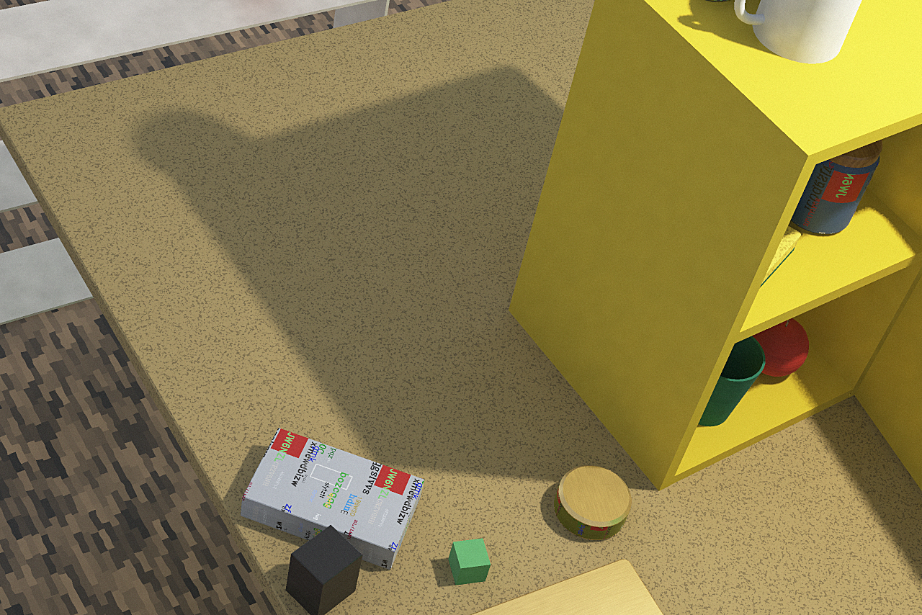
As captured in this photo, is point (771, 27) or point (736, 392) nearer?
point (771, 27)

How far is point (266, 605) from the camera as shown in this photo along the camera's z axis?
2414mm

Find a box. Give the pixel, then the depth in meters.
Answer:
[332, 495], 1.653 meters

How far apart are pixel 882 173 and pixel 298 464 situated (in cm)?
75.0

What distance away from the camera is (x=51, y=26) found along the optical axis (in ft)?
7.943

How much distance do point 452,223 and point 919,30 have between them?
27.30 inches

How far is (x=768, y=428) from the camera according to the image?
1.848 meters

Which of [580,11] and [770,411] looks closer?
[770,411]

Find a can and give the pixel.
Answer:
[592,502]

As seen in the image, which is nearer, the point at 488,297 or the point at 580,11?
the point at 488,297

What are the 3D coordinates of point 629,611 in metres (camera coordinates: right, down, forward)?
(0.184, 0.331, 1.645)

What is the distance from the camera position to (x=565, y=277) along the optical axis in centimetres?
179.7

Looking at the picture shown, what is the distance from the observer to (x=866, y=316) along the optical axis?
6.078ft

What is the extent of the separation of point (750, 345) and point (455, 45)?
74.0 centimetres

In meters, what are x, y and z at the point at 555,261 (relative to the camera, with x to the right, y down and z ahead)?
(0.113, -0.055, 1.804)

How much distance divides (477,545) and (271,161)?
66.8cm

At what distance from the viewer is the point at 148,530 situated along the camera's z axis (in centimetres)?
247.3

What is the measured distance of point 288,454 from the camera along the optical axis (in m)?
1.680

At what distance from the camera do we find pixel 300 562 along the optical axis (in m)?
1.549
